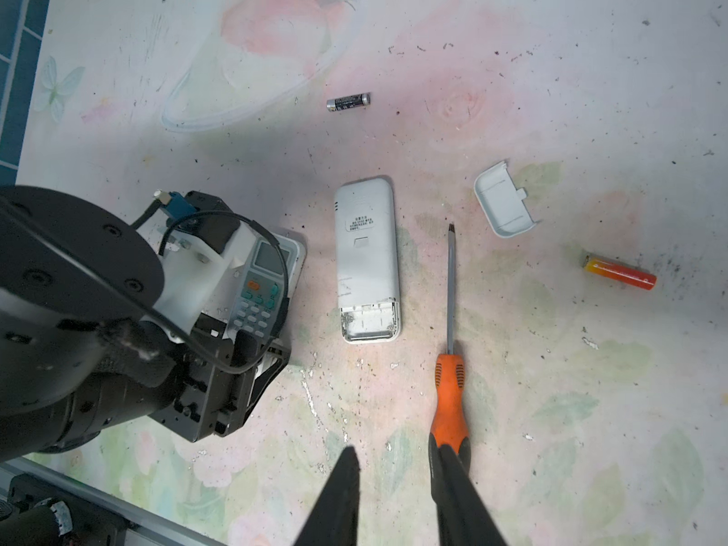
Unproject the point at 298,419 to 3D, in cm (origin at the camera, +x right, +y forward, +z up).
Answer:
(-6.0, 29.0, -12.9)

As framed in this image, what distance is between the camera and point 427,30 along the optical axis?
29.2 centimetres

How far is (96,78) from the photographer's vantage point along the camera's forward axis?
1.596ft

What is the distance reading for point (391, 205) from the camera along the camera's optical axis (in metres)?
0.273

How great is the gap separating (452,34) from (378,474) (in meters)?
0.369

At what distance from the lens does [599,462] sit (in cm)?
19.5

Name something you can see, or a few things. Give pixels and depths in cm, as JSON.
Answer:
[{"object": "cover", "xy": [506, 205], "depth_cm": 24.2}, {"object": "white remote", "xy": [367, 264], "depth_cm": 26.7}, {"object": "desk", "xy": [611, 94], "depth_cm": 22.4}, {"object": "screwdriver", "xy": [449, 331], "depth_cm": 24.5}]

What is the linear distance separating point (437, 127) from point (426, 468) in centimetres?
27.3

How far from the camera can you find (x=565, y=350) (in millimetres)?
212

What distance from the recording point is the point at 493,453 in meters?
0.221

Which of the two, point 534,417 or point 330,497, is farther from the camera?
point 534,417

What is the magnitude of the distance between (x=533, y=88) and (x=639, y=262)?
153 mm

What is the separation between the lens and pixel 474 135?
26.1 centimetres

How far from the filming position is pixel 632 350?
19.6 centimetres

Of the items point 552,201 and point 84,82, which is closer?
point 552,201

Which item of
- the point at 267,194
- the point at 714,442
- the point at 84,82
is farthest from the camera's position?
the point at 84,82

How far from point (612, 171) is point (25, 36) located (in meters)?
0.879

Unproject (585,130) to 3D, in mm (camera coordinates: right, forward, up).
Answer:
(172, 227, 103)
